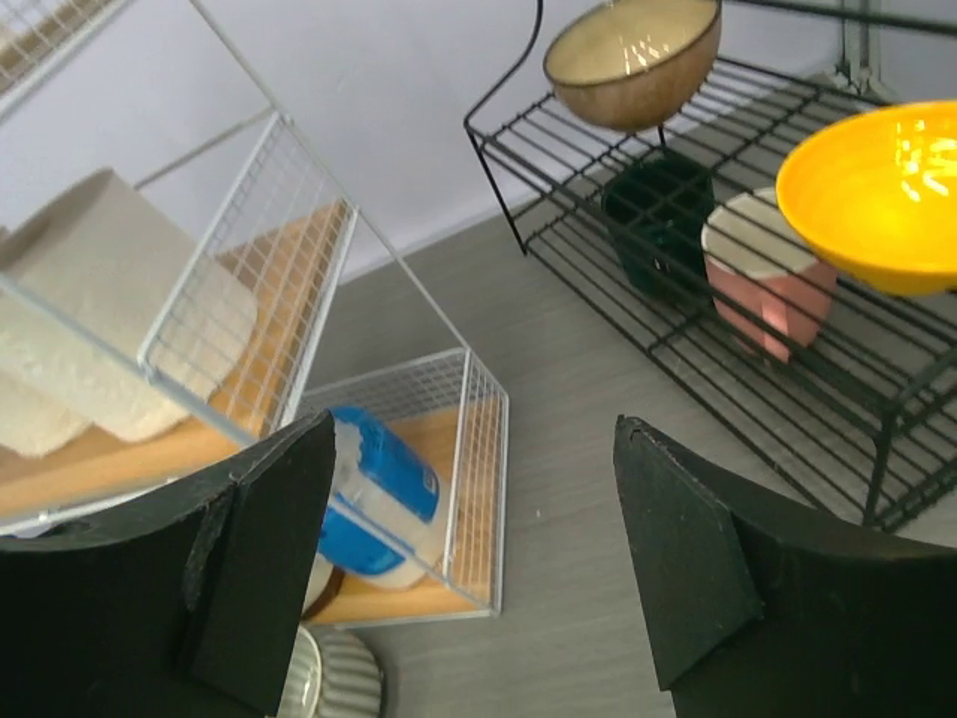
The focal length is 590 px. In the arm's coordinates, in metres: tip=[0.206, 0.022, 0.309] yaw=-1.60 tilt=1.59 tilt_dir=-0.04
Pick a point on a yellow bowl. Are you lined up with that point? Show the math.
Yellow bowl: at (869, 186)
Spot straight below the gripper: (712, 677)
Gap right in the picture ≈ 0.157 m
Gap up in the picture ≈ 0.178 m
Picture right, in the arm's axes = (cos(yaw), sin(yaw)) = (cos(-1.60), sin(-1.60)) = (-0.029, -1.000)
Picture up, in the arm's axes = (-sin(yaw), cos(yaw)) = (1.000, -0.029)
Move = gap right * picture right + gap up * picture up = 0.157 * (-0.029, -1.000) + 0.178 * (1.000, -0.029) = (0.173, -0.162) m
Goal = tip + move = (0.206, 0.022) + (0.173, -0.162) = (0.379, -0.140) m
Length of the move = sqrt(0.173^2 + (-0.162)^2) = 0.237 m
Lined up (within 0.02 m)? 0.237 >= 0.02, so no
